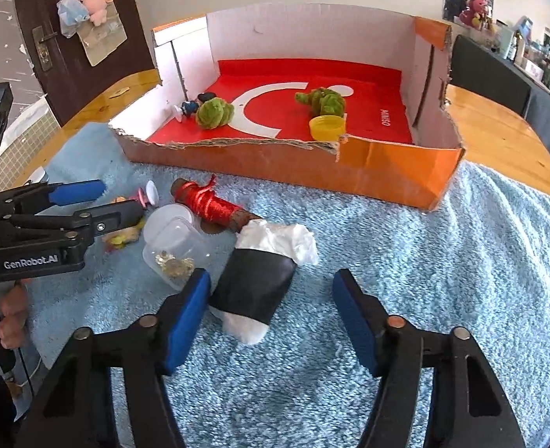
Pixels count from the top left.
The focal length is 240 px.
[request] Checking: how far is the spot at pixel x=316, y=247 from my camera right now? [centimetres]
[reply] Roughly 14 centimetres.
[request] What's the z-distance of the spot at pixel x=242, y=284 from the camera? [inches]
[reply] Roughly 4 inches.
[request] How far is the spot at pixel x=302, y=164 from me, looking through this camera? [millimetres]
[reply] Roughly 139 millimetres from the viewpoint.
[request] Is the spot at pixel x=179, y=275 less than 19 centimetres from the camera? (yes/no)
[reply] yes
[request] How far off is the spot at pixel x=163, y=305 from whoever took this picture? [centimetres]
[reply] Estimated at 8 centimetres.
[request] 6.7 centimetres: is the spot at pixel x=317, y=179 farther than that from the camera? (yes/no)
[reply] yes
